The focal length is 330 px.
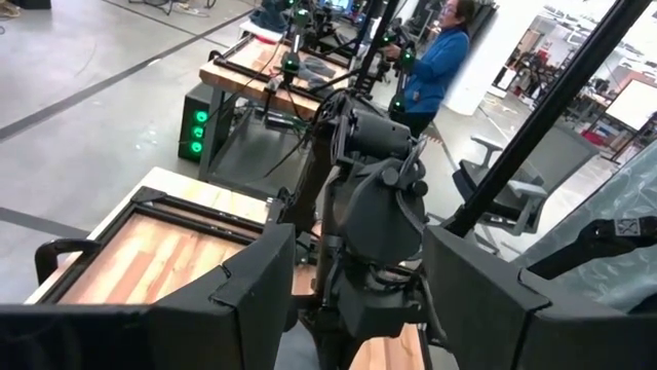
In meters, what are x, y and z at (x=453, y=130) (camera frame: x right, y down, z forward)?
(1.798, -0.847, 4.865)

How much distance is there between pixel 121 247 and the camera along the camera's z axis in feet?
2.295

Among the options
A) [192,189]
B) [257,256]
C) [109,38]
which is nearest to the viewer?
[257,256]

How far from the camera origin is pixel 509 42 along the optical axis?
4.777 metres

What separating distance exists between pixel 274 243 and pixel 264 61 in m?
2.002

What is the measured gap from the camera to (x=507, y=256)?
2783mm

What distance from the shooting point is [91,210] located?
180.7 centimetres

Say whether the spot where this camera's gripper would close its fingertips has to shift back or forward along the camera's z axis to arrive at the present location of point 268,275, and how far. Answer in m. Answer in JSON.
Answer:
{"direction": "back", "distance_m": 0.036}

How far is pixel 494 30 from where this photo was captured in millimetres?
4745

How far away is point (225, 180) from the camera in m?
2.200

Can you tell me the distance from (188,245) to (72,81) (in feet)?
9.038

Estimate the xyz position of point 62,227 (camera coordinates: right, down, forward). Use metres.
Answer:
(-1.362, 0.202, 1.668)

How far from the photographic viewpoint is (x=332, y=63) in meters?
2.342

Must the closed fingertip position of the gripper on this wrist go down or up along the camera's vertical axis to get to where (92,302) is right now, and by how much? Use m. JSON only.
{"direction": "down", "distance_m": 0.188}

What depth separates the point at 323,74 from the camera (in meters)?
2.053

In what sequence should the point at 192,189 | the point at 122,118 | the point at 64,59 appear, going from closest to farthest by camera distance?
1. the point at 192,189
2. the point at 122,118
3. the point at 64,59

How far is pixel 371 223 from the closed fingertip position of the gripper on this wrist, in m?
0.153

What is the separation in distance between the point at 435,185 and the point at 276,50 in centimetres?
207.6

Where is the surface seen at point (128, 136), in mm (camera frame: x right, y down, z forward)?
(-1458, -373, 2383)

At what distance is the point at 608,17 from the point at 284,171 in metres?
2.200

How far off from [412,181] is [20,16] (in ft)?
14.708

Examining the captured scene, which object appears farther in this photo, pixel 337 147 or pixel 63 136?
pixel 63 136

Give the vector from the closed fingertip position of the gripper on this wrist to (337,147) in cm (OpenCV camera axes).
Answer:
(-0.4, -5.9, 22.2)

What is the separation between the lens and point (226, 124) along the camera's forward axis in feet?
7.567

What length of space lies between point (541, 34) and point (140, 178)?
568.6 centimetres

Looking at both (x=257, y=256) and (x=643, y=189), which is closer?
(x=257, y=256)

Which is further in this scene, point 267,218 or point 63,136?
point 63,136
